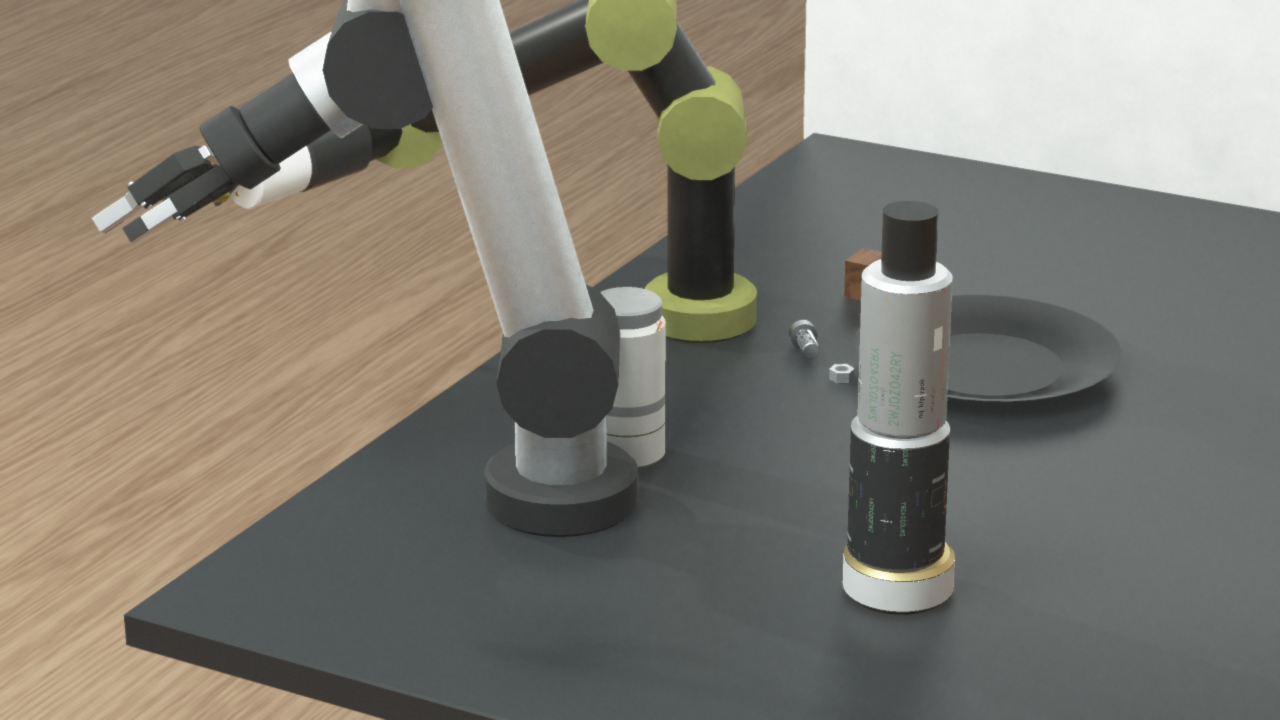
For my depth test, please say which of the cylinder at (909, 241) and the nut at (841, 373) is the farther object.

nut

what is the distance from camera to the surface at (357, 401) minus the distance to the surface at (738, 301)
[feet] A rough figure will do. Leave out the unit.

5

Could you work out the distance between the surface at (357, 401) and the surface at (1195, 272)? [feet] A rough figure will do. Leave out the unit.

6

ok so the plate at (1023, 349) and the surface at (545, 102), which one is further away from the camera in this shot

surface at (545, 102)

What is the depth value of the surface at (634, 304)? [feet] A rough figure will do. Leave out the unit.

8

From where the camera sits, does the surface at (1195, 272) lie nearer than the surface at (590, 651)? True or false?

False.

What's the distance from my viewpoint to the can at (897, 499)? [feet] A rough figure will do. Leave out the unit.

7

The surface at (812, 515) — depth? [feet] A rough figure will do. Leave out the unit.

8

